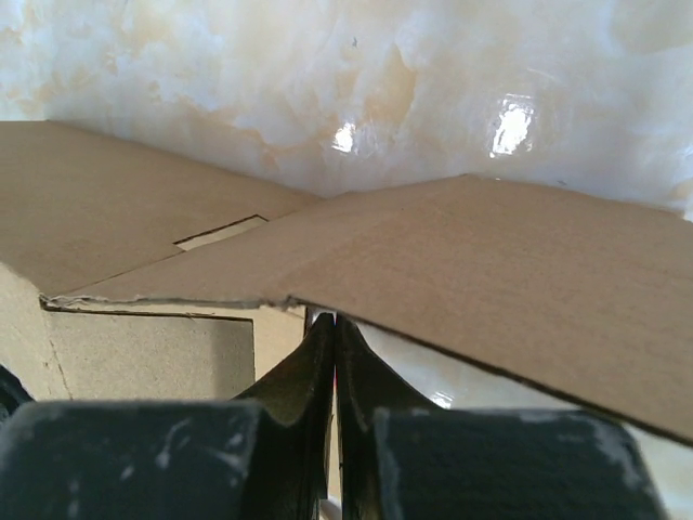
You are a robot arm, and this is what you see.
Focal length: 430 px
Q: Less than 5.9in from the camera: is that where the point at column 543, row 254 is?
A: yes
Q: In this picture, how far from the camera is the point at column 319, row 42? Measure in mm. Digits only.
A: 131
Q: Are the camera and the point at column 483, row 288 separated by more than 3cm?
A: yes
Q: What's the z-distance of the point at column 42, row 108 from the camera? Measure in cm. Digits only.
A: 22.1
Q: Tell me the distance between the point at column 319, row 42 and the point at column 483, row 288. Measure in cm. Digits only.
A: 10.1
